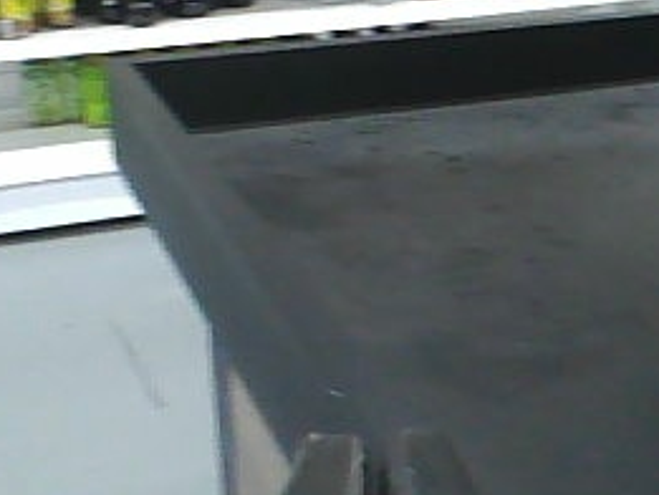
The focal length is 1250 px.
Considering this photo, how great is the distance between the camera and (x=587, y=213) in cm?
96.5

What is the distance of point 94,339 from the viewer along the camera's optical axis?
2.28 m

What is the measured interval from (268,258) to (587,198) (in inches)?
14.25

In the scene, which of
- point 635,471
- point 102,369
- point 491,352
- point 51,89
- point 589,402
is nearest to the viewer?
point 635,471

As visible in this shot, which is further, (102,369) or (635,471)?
(102,369)

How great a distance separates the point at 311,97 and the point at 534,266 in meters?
0.40

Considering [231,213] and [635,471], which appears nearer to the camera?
[635,471]

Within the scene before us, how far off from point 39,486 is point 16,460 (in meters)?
0.08

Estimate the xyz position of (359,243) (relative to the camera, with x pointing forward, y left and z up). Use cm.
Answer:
(91.6, -2.2, 0.3)

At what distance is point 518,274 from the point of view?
0.86 metres

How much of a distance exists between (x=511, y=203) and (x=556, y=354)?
0.26 meters

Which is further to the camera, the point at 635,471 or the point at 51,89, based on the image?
the point at 51,89

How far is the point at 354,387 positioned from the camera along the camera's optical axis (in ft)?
1.91

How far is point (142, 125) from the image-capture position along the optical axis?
3.219ft

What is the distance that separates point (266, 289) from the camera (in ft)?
2.27

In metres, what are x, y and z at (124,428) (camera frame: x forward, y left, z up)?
(1.994, 0.323, -0.285)

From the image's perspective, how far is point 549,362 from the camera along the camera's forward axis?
2.427ft

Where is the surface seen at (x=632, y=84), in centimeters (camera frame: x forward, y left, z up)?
(130.3, -31.8, 17.2)

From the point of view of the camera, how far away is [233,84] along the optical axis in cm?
117.7

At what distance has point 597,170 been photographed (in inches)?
41.60

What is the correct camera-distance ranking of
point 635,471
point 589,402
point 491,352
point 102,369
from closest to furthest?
point 635,471, point 589,402, point 491,352, point 102,369

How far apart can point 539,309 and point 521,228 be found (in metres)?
0.14

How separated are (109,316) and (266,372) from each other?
5.573ft
